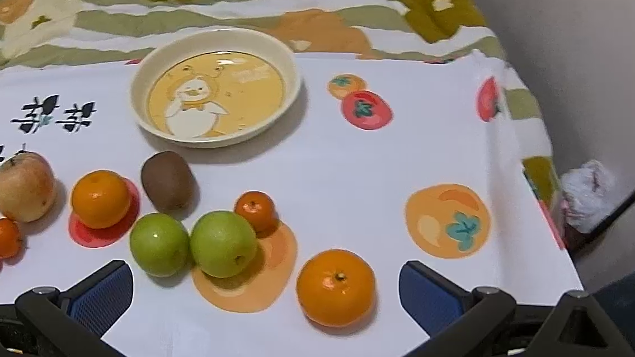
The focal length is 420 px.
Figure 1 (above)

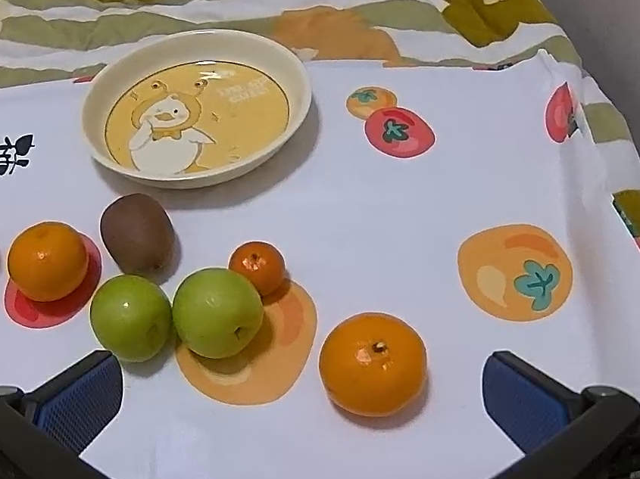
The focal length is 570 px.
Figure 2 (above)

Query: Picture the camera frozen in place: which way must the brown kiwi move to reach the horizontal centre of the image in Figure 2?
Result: right
